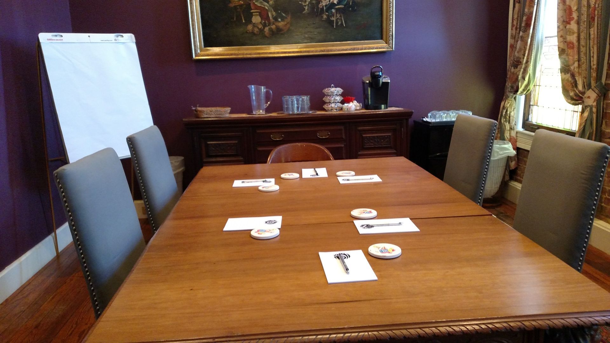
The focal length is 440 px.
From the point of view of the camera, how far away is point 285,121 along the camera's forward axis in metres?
3.49

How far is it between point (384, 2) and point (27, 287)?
3.44 metres

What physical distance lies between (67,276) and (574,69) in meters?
3.58

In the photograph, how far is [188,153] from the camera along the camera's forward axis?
13.3 ft

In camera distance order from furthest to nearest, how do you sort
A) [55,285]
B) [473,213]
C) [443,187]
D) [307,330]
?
[55,285]
[443,187]
[473,213]
[307,330]

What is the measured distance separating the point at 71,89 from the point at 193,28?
1205 millimetres

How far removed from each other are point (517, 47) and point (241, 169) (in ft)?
8.81

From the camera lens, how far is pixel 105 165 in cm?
150

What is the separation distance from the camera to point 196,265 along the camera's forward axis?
46.3 inches

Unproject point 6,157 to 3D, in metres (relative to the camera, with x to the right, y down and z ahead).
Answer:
(-1.86, -0.09, 2.72)

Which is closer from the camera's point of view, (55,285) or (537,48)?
(55,285)

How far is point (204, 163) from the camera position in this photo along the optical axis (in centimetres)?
355

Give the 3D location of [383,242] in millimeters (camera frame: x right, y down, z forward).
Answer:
(231, 209, 1289)

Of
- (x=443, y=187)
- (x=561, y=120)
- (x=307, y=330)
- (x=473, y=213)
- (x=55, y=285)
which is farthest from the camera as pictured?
(x=561, y=120)

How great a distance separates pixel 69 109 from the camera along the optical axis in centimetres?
297

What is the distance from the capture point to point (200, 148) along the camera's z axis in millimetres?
3529

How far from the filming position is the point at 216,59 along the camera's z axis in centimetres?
386

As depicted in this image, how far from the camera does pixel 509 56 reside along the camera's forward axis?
3.88 meters

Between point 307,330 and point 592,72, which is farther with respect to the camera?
point 592,72

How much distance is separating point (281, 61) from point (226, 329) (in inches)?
131

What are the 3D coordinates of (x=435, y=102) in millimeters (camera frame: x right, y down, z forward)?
(1219, -649, 4090)

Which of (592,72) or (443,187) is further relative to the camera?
(592,72)

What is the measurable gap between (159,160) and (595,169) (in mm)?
1802
